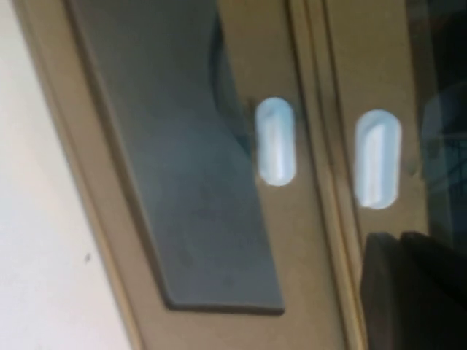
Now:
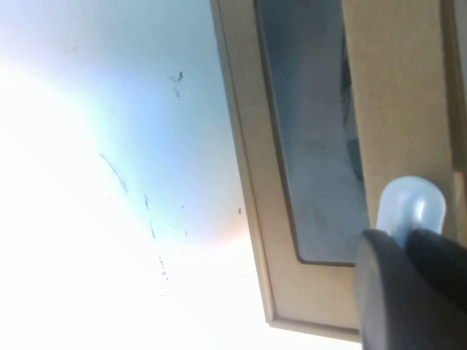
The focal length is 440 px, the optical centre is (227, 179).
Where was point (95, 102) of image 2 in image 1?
out of view
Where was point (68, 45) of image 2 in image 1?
out of view
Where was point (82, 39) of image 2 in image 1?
out of view
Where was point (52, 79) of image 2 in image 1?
out of view
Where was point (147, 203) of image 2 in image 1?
out of view
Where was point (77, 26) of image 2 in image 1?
out of view
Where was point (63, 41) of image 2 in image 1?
out of view
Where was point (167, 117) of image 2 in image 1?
out of view
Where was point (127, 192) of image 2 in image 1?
out of view
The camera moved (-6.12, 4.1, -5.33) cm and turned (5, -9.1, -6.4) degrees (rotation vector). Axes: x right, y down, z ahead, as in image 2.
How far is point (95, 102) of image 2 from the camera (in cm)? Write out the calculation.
Match in image 1: out of view, so can't triangulate
Depth ≈ 20.4 cm
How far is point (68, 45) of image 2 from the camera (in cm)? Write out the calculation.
Match in image 1: out of view, so can't triangulate
Depth ≈ 19.4 cm
